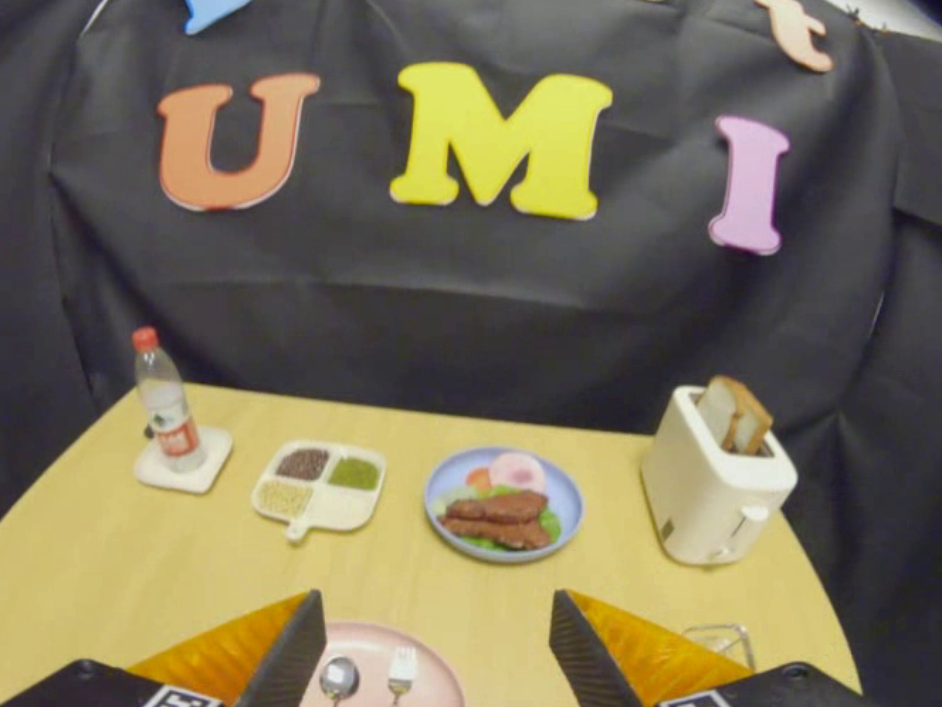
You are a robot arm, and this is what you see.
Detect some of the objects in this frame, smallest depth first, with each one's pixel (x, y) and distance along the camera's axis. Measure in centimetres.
- white toaster: [708, 504], 44.5 cm
- plastic water bottle: [161, 391], 46.7 cm
- brown cooked meat: [528, 534], 49.8 cm
- white divided tray: [304, 506], 52.4 cm
- brown cooked meat: [518, 507], 53.0 cm
- blue plate: [565, 499], 58.6 cm
- colorful foam letter: [552, 128], 60.7 cm
- colorful foam letter: [187, 176], 61.7 cm
- colorful foam letter: [745, 223], 65.9 cm

